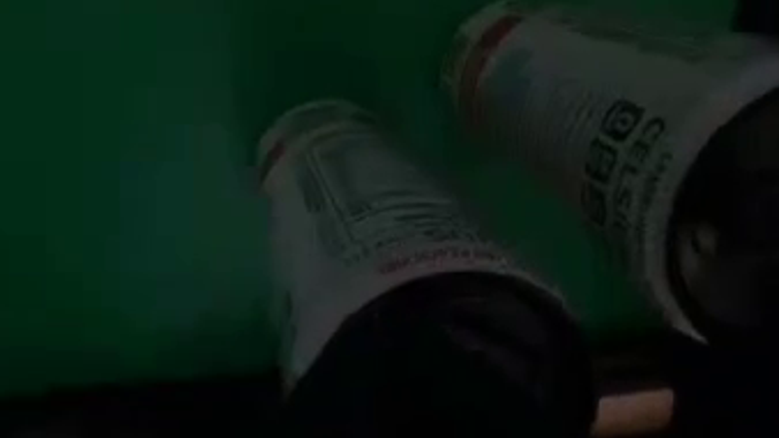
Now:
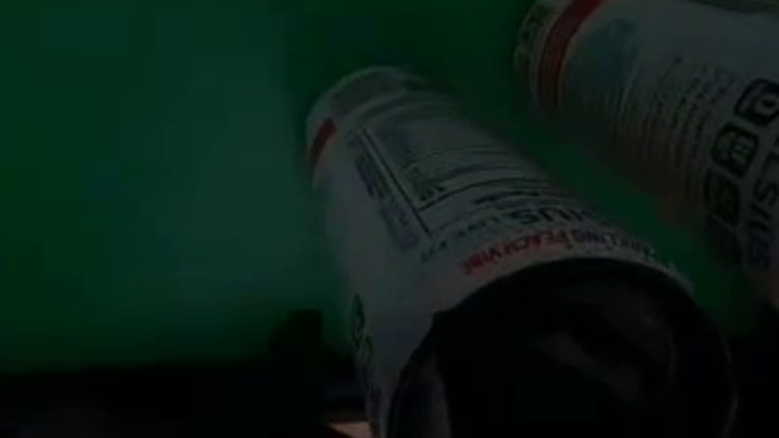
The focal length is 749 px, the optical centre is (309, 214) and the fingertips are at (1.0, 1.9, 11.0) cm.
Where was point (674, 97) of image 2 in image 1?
[558, 117]
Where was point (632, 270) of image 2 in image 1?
[507, 281]
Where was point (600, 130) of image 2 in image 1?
[508, 147]
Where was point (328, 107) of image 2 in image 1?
[279, 131]
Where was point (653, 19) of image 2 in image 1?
[544, 48]
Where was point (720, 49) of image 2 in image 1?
[591, 74]
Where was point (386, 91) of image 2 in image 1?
[331, 121]
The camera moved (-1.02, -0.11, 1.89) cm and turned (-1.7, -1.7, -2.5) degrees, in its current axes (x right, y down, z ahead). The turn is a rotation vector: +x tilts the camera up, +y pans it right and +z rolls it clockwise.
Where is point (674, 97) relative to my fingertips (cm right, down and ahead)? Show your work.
Match in image 1: (558, 117)
Lens distortion: small
Corrected for the turn = (558, 117) rotated by (1.7, 1.7, 2.5) degrees = (589, 105)
Parallax in x = 589 - 674 = -85 px
Pixels from centre = 589 - 309 = 280 px
Depth = (focal length * move right - pixels from centre * move ahead) / parallax = (749 * (-1.02) - 280 * 1.89) / (-85) = (-763.98 - 529.2) / (-85) = -1293.18 / (-85) = 15.2 cm
Right of the camera = (x - centre x) * depth / focal length = (674 - 309) * 15.2 / 749 = 7.4 cm
Down from the camera = (y - centre y) * depth / focal length = (97 - 214) * 15.2 / 749 = -2.4 cm
From the fingertips = (right, down, depth) - fingertips = (7.4, -2.4, 15.2) - (1.0, 1.9, 11.0) = (6.4, -4.3, 4.2) cm
Between the fingers? no
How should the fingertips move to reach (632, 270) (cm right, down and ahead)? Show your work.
Match in image 1: (507, 281)
Lens distortion: small
Corrected for the turn = (507, 281) rotated by (1.7, 1.7, 2.5) degrees = (528, 268)
Parallax in x = 528 - 632 = -104 px
Pixels from centre = 528 - 309 = 219 px
Depth = (focal length * move right - pixels from centre * move ahead) / parallax = (749 * (-1.02) - 219 * 1.89) / (-104) = (-763.98 - 413.91) / (-104) = -1177.89 / (-104) = 11.3 cm
Right of the camera = (x - centre x) * depth / focal length = (632 - 309) * 11.3 / 749 = 4.9 cm
Down from the camera = (y - centre y) * depth / focal length = (270 - 214) * 11.3 / 749 = 0.8 cm
From the fingertips = (right, down, depth) - fingertips = (4.9, 0.8, 11.3) - (1.0, 1.9, 11.0) = (3.9, -1.1, 0.3) cm
Between the fingers? maybe
